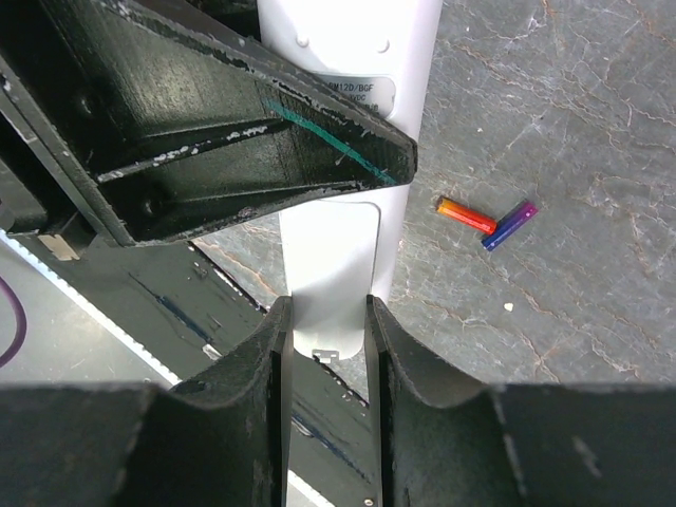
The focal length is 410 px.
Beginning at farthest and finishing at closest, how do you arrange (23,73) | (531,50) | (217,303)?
(217,303), (531,50), (23,73)

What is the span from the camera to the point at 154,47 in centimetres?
9.0

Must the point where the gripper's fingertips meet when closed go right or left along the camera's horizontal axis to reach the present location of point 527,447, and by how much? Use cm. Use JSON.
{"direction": "right", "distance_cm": 1.7}

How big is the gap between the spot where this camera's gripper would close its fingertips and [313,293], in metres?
0.008

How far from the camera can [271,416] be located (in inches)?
3.05

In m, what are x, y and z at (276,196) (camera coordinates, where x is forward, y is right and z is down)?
(0.116, -0.017, -0.016)

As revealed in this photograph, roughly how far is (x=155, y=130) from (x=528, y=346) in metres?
0.319

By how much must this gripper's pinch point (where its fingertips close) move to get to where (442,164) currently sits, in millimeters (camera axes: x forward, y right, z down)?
(141, 77, -81)

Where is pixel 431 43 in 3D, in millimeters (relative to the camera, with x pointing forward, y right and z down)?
(100, 23, -52)

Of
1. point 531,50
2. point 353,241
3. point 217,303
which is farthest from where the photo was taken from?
point 217,303

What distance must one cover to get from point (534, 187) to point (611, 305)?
111 millimetres

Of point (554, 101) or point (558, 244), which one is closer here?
point (554, 101)

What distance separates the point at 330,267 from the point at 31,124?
8.9 cm

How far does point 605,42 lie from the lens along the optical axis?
0.821ft

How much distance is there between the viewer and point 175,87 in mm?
96

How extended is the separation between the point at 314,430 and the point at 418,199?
0.238 meters

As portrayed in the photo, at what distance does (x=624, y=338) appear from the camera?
31.4 cm

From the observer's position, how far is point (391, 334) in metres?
0.104

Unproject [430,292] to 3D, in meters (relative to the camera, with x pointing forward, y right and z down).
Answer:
(0.325, 0.074, 0.030)

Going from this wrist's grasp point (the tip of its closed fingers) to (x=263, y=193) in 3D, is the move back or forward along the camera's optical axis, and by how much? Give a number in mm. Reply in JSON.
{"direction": "back", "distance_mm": 32}

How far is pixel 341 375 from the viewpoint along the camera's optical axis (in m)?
0.365

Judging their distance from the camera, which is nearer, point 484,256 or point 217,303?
point 484,256

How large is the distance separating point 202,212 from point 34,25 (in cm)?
5.4

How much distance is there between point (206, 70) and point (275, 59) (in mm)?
16

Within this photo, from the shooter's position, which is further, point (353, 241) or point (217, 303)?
point (217, 303)

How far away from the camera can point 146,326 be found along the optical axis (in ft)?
1.231

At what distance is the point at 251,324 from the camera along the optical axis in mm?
360
